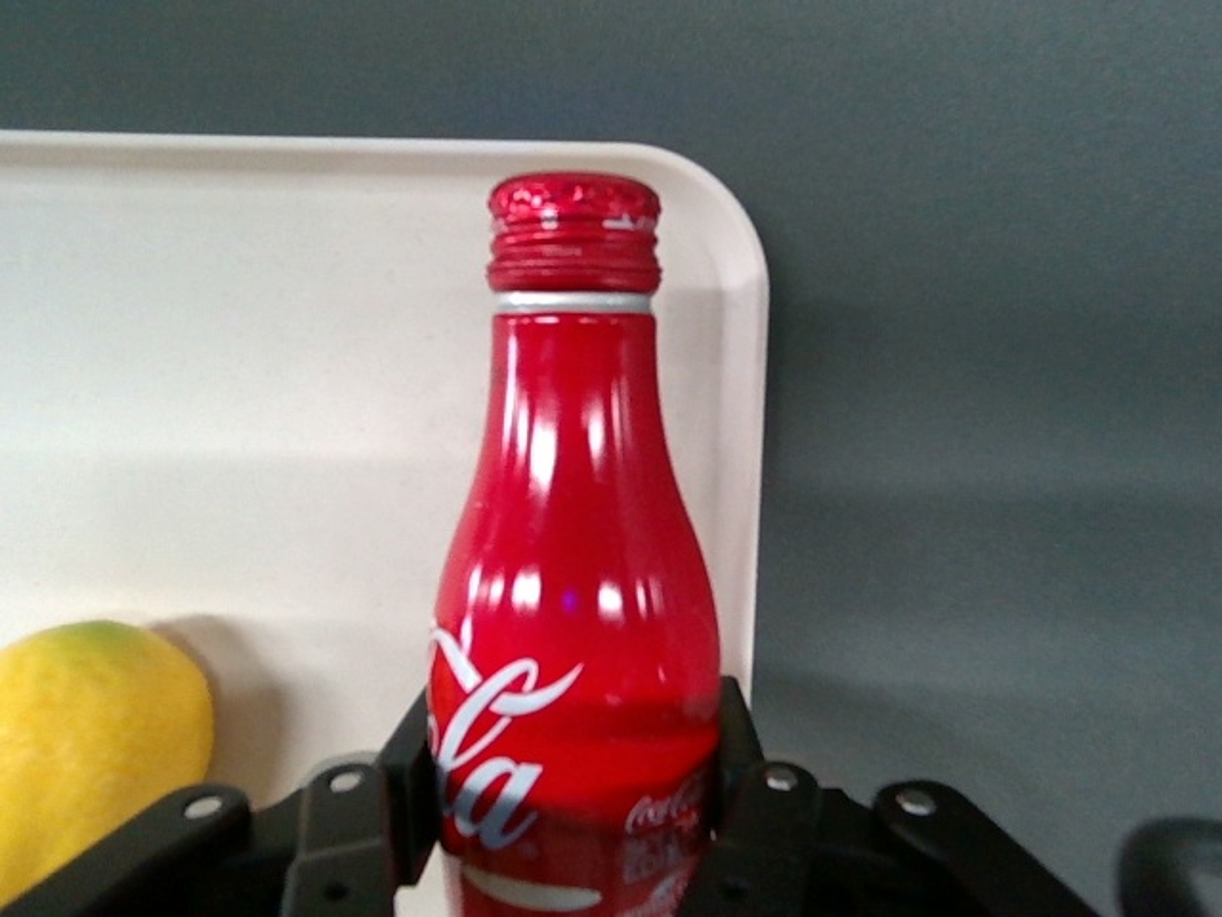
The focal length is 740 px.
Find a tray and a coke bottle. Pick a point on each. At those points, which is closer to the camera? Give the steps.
Tray: pixel (243, 319), depth ~ 18.9 cm
Coke bottle: pixel (575, 663), depth ~ 10.4 cm
Depths: 10.4 < 18.9
Closer: coke bottle
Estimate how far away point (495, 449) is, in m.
0.110
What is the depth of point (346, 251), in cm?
18.7
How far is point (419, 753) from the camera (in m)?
0.119
